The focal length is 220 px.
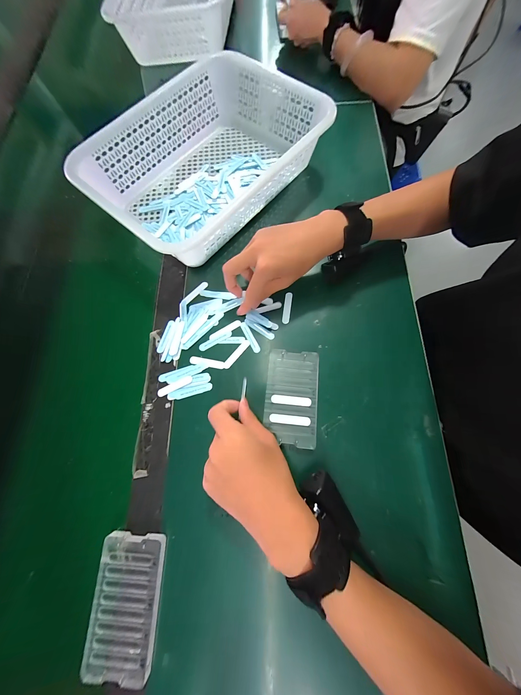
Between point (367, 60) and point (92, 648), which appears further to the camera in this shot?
point (367, 60)

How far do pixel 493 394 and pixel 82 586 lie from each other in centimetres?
63.5

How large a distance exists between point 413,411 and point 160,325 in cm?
37.0

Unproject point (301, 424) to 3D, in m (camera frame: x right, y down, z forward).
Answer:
(0.051, 0.097, 0.282)

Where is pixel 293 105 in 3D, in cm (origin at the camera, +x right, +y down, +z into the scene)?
(5.5, -40.9, 38.0)

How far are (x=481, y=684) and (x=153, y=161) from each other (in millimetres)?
737

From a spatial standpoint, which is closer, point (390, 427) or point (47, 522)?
point (390, 427)

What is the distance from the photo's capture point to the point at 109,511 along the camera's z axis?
48.2cm

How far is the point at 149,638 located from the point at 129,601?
0.04 metres

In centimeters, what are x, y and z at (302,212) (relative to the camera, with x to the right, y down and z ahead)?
(7.5, -24.0, 40.0)

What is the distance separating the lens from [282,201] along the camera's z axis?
0.40m

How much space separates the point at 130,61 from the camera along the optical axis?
20.92 inches

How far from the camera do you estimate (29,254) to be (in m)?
0.69

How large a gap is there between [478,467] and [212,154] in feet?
2.07

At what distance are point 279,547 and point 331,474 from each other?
0.11 meters

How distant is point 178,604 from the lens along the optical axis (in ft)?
0.84

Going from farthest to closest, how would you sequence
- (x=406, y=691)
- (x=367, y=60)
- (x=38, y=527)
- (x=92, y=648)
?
1. (x=367, y=60)
2. (x=38, y=527)
3. (x=92, y=648)
4. (x=406, y=691)

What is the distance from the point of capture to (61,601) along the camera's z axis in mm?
335

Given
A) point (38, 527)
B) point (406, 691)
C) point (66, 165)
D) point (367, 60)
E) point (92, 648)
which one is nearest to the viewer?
point (406, 691)

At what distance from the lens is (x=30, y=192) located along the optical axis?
0.66 meters

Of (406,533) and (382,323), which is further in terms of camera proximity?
(382,323)

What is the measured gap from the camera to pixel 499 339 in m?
0.24

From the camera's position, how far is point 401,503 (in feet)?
0.86
